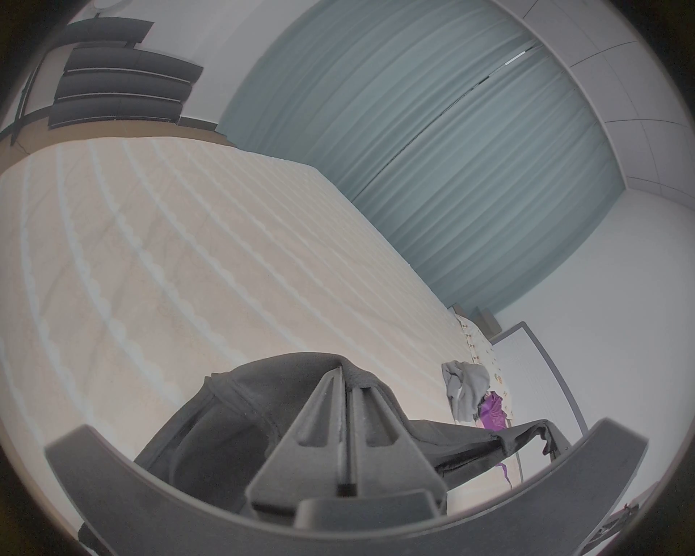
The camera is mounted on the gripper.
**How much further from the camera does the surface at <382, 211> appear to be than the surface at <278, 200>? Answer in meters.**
0.927 m.

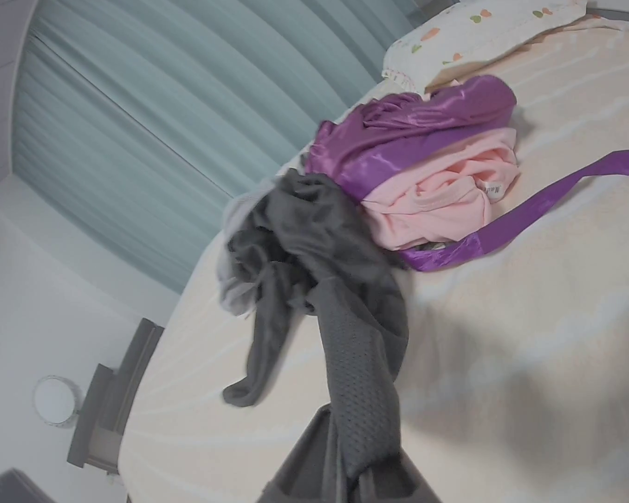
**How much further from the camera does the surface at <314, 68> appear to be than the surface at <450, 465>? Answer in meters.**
1.042 m.

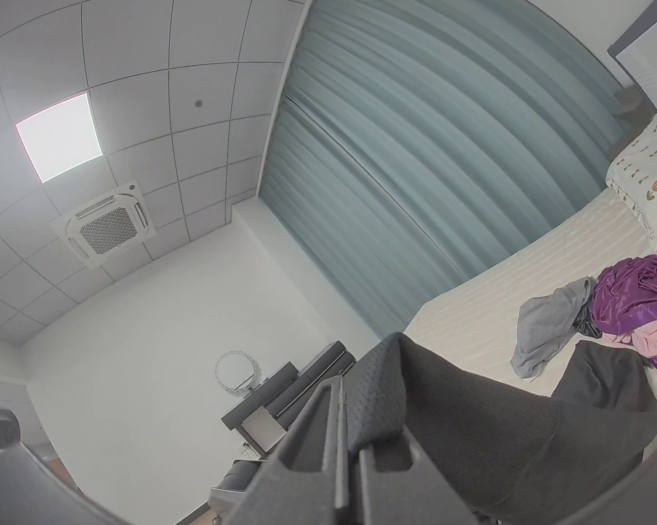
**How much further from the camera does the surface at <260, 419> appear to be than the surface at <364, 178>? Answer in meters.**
0.359 m.

